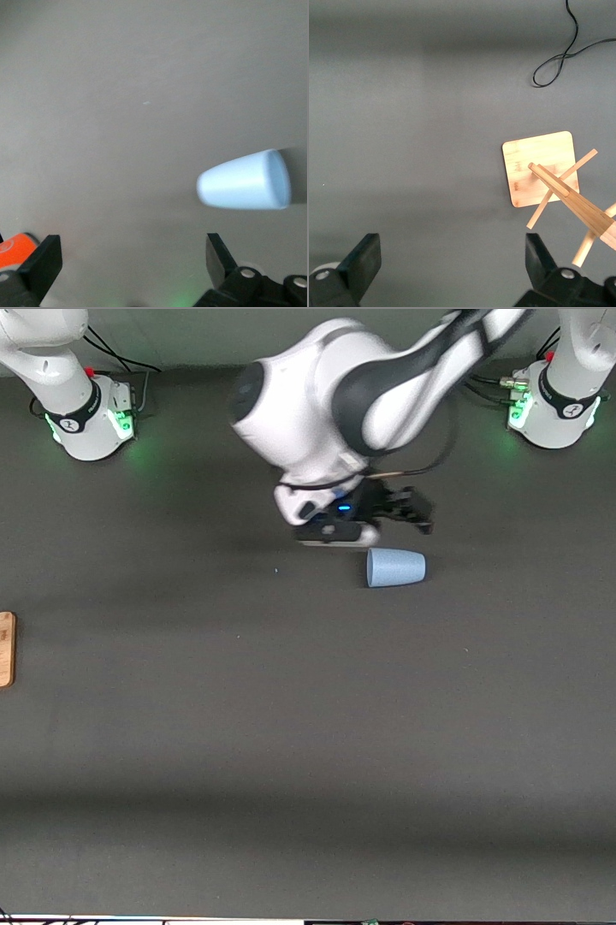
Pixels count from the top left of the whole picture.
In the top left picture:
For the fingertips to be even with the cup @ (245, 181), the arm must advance 149 mm.
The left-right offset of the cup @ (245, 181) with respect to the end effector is 129 mm to the right.
